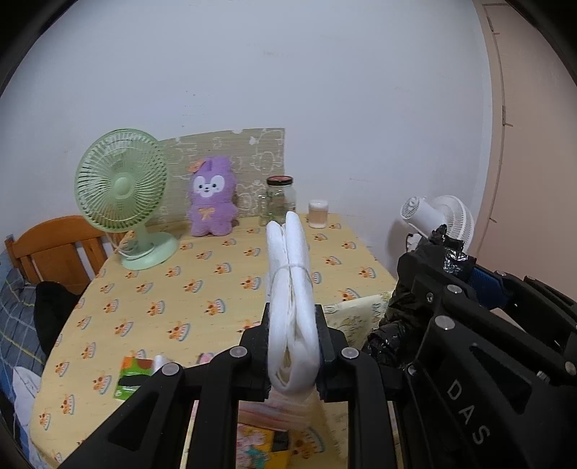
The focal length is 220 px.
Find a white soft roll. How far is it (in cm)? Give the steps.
Pixel: (293, 337)
Edges: (270, 304), (314, 304)
Size in the image = 314 - 270 = 44 px
True size ≈ 1.7 cm
Depth = focal length × true size / size in the image = 220 × 1.7 / 44 = 8.5 cm
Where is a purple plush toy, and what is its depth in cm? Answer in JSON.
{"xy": [213, 210], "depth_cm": 55.8}
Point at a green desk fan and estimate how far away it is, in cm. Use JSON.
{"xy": [121, 175], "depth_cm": 31.0}
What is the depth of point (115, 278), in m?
0.411
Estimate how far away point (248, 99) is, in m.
0.523
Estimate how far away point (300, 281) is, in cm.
9.1
